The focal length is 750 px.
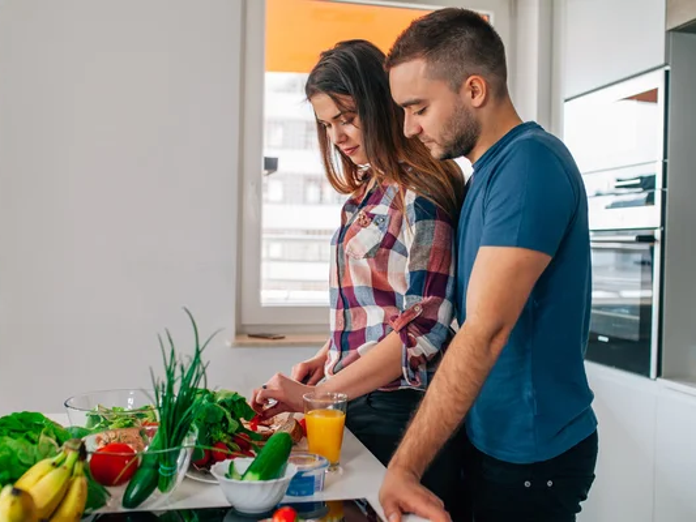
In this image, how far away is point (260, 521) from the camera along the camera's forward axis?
38.4 inches

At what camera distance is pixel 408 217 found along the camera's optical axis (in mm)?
1494

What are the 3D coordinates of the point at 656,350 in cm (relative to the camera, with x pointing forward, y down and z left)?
(237, 28, -97)

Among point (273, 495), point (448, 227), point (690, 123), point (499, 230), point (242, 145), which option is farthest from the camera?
point (242, 145)

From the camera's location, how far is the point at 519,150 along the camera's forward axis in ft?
4.21

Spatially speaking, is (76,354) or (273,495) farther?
(76,354)

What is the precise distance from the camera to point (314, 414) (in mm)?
1263

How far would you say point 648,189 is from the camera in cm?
241

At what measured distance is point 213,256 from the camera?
112 inches

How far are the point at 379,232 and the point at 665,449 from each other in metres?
1.36

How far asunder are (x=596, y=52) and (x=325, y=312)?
146 cm

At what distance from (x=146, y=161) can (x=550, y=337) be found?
1.92m

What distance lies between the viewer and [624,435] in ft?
8.24

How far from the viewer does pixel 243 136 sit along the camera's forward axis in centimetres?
304

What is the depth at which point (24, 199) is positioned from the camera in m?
2.71

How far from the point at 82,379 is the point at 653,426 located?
1.99 meters

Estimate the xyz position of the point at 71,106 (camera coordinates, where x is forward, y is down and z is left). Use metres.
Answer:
(2.74, -0.57, 1.02)

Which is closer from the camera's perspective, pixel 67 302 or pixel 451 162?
pixel 451 162

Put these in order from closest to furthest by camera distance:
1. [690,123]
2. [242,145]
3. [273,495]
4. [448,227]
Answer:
[273,495], [448,227], [690,123], [242,145]

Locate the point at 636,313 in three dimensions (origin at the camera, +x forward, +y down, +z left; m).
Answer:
(2.46, 0.17, -0.95)

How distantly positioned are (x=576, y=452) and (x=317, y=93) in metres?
0.90

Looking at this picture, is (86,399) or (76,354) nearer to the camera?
(86,399)

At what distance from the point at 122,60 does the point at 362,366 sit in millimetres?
1828
